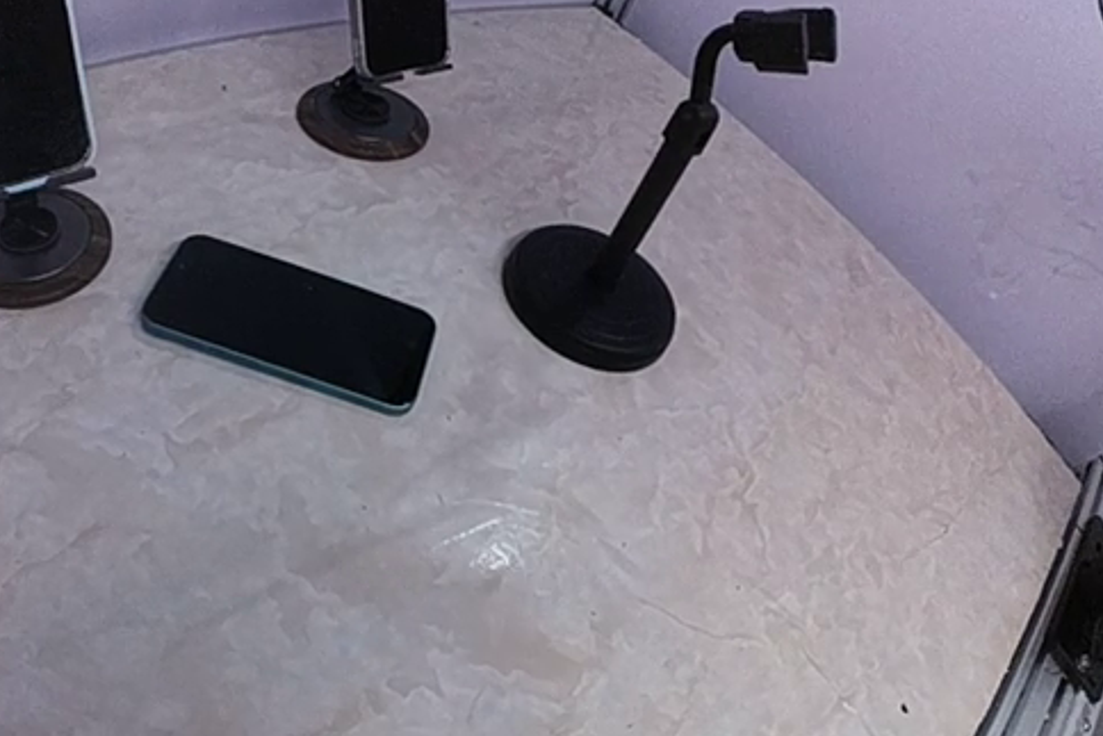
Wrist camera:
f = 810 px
From the camera's viewpoint, the closer of the phone at (x=226, y=301) and the stand at (x=358, y=119) is the phone.
Along its longest axis, the phone at (x=226, y=301) measures 146 mm.
From the phone at (x=226, y=301) to the stand at (x=358, y=119) it is 200 mm.
